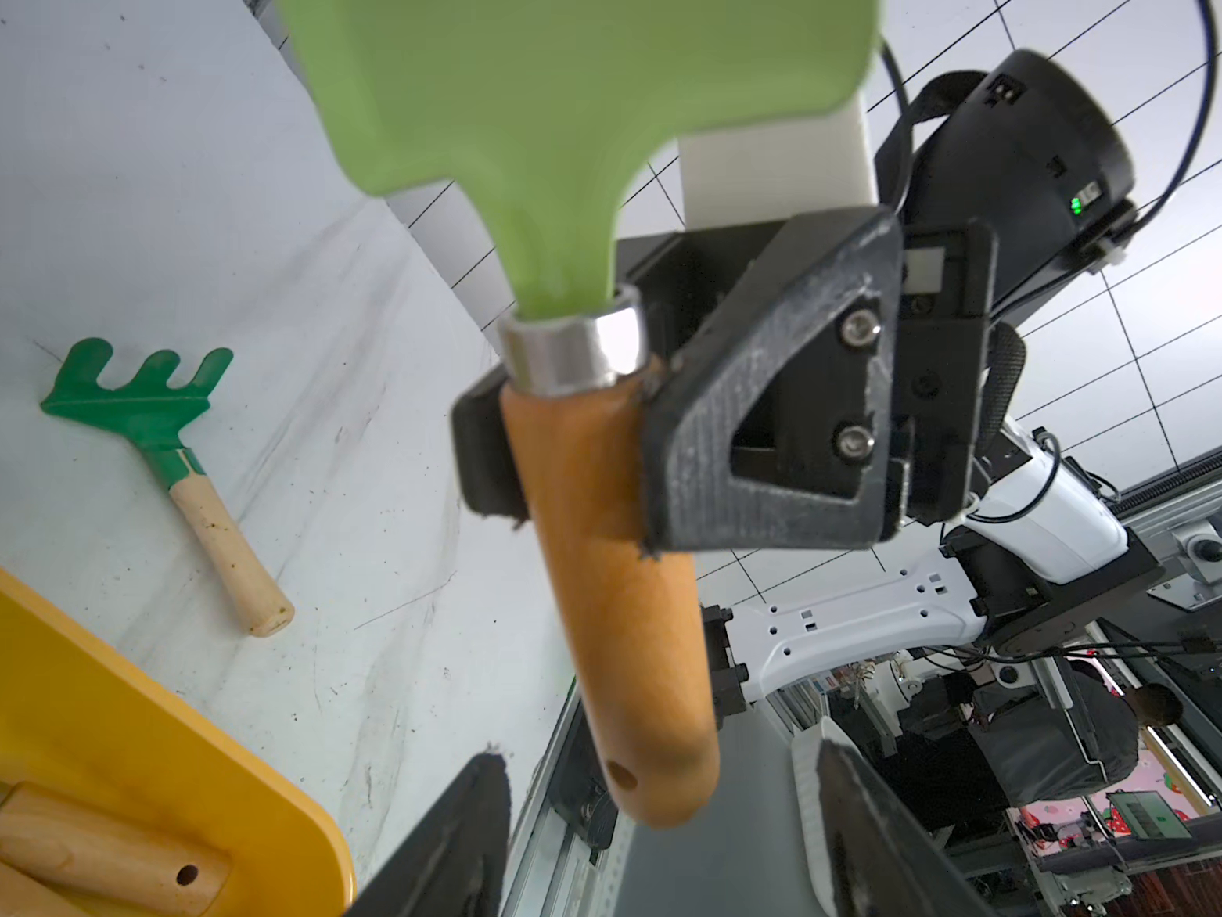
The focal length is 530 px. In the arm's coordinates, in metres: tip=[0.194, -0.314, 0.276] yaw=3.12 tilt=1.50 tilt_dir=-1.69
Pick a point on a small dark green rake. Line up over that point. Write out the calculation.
Small dark green rake: at (152, 416)
Going straight down, the gripper lands at: (632, 769)
Error right in the image ≈ -0.126 m
Error up in the image ≈ 0.196 m
Image right, in the arm's axes = (cos(yaw), sin(yaw)) = (cos(3.12), sin(3.12)) = (-1.000, 0.022)
Image up, in the arm's axes = (-sin(yaw), cos(yaw)) = (-0.022, -1.000)
Move = error right · image right + error up · image up = -0.126 · (-1.000, 0.022) + 0.196 · (-0.022, -1.000) = (0.122, -0.199) m
Target = tip + move = (0.194, -0.314) + (0.122, -0.199) = (0.316, -0.513) m
Length of the move = √(0.122² + (-0.199)²) = 0.233 m
Lined up before the move (within 0.02 m)? 0.233 ≥ 0.02, so no
